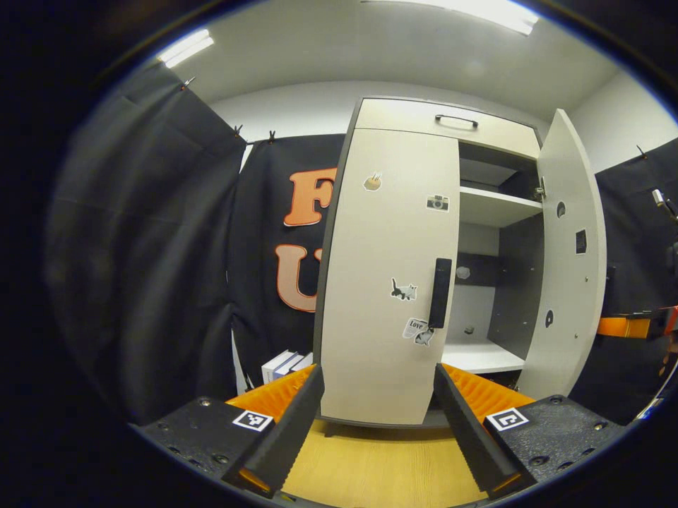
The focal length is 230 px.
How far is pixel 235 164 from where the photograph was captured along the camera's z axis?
1.056 meters

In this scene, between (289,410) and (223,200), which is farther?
(223,200)

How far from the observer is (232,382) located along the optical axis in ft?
3.210

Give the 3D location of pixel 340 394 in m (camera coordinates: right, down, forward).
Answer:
(-0.013, 0.376, 0.442)

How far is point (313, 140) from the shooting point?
1093 mm

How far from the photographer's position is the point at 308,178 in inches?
41.72

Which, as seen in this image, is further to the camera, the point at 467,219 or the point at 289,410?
the point at 467,219

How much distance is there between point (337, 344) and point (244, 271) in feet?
2.539

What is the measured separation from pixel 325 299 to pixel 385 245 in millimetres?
180

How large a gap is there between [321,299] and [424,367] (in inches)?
11.26

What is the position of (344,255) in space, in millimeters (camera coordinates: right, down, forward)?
(11, 3, 470)

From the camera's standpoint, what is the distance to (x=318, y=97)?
3.841 feet

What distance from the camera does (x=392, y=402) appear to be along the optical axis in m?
0.417

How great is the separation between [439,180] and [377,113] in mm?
288

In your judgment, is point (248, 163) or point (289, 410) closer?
point (289, 410)

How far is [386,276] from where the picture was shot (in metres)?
0.448

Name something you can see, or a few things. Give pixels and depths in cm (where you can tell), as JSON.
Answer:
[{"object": "light wooden floor", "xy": [382, 466]}, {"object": "tall pale-grey double-door shoe cabinet", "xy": [409, 120], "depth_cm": 48.6}]

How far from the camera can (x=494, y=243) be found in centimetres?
65.7
